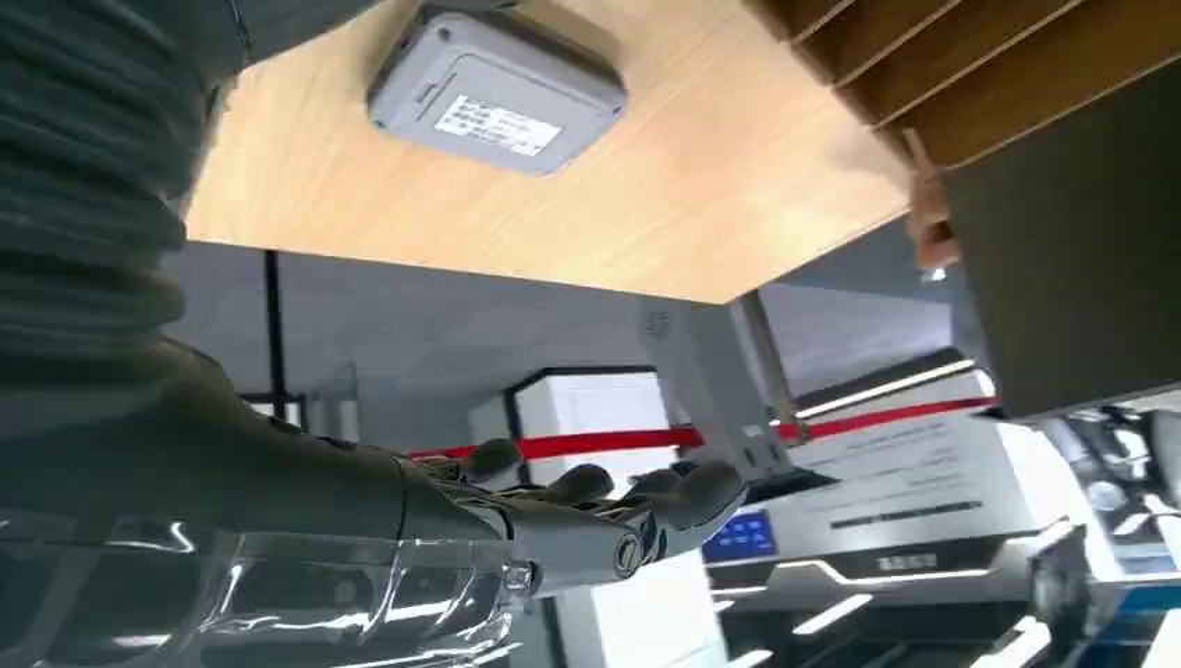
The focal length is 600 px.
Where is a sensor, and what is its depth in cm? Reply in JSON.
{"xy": [496, 91], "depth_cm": 29.3}
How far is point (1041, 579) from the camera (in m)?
4.10
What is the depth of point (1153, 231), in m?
0.25
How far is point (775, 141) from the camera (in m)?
0.45
